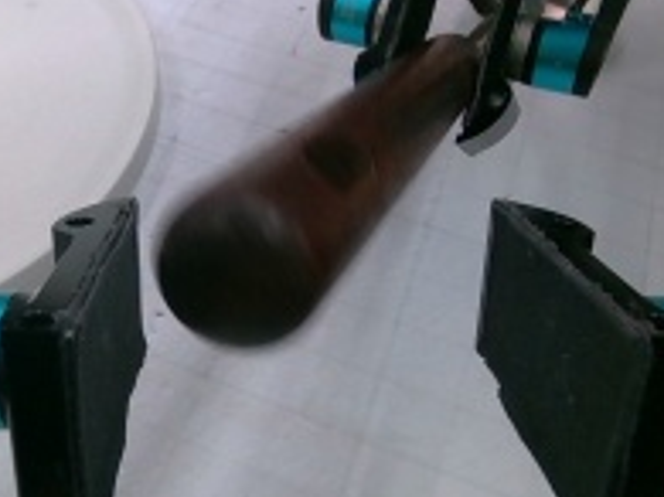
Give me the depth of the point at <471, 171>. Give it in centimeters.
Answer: 27.3 centimeters
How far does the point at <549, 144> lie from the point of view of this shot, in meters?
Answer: 0.285 meters
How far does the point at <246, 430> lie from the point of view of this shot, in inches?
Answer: 8.3 inches
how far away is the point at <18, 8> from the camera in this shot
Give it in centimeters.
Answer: 27.6 centimeters
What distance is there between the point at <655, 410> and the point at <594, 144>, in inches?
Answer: 8.9 inches
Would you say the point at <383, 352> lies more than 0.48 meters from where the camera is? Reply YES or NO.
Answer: NO
